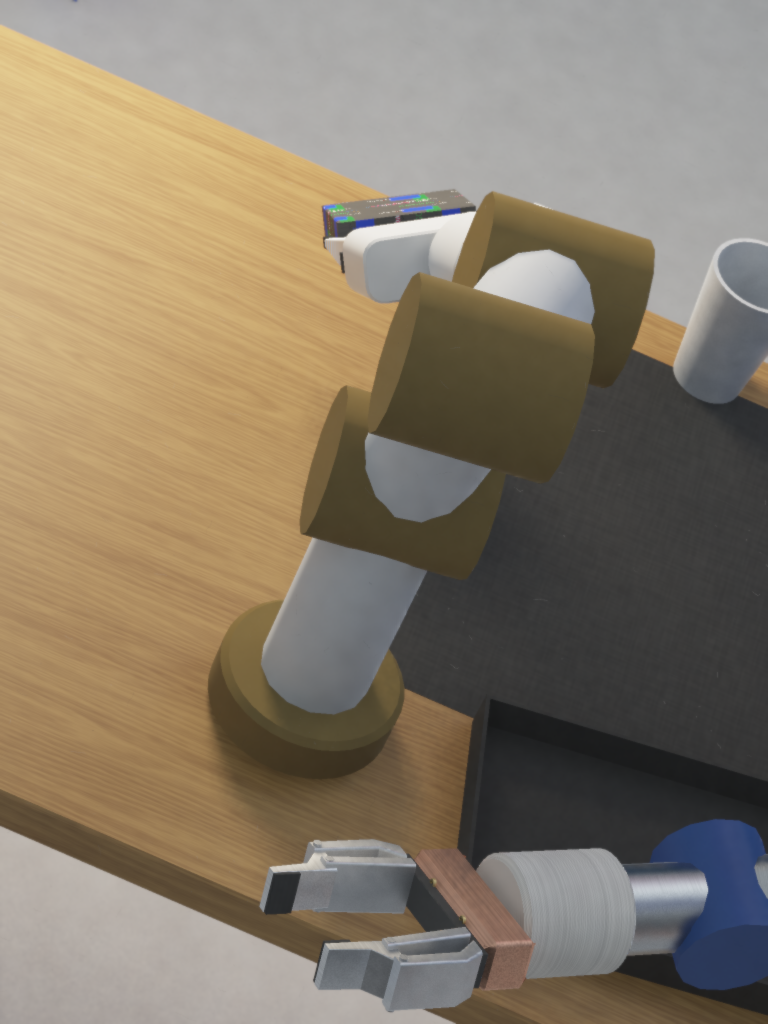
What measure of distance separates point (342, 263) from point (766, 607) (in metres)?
0.374

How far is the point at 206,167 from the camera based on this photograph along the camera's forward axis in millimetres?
2315

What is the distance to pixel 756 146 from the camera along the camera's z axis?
372.9cm

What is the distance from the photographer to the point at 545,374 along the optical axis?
1.713 metres

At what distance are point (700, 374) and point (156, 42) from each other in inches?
53.70

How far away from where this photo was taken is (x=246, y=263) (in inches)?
89.14

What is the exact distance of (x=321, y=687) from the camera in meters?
1.962

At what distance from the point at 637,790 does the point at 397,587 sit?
0.247 meters

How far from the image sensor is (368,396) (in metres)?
1.867

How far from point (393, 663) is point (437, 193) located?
1.087 ft

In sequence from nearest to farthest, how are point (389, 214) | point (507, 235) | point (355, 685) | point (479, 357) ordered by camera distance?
point (479, 357) < point (507, 235) < point (355, 685) < point (389, 214)

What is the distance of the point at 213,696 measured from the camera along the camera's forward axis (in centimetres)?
199.5

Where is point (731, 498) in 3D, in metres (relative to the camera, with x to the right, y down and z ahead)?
(0.227, -0.009, 2.260)

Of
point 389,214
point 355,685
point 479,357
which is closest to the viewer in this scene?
point 479,357

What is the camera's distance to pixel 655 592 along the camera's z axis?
2181 mm

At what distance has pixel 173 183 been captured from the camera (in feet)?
7.525

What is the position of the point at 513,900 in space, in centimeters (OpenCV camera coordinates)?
(6.5, 19.4, 173.0)

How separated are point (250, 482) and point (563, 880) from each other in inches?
18.86

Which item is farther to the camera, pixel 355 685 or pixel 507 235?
pixel 355 685

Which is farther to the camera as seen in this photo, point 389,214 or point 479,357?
point 389,214

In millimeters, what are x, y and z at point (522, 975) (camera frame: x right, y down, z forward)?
(68, 229, 1711)

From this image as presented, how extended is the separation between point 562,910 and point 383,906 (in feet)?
0.302

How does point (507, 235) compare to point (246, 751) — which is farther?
point (246, 751)
